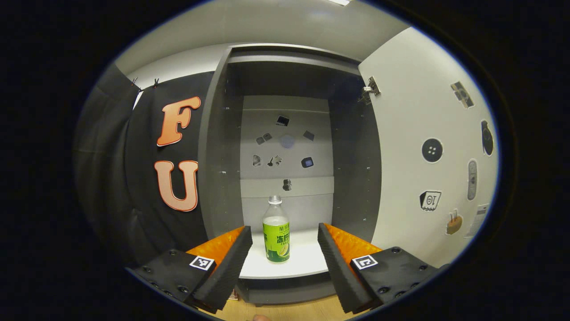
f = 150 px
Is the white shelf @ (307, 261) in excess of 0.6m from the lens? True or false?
false

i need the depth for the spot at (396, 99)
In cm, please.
about 19cm

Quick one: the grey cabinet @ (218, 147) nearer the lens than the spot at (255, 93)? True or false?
true

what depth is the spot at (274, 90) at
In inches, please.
about 19in

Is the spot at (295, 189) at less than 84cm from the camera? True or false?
true

